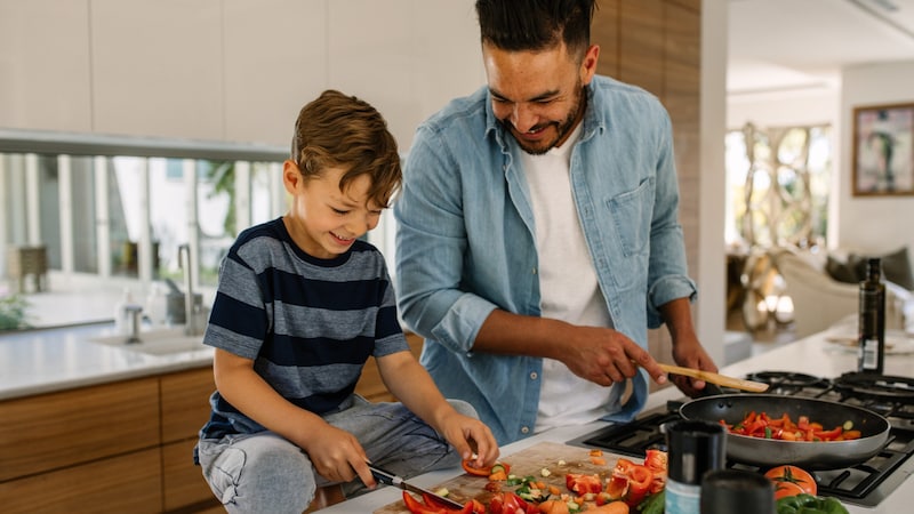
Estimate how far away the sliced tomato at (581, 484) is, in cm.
119.1
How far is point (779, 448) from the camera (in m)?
1.35
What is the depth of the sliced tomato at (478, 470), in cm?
126.1
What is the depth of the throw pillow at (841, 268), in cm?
785.5
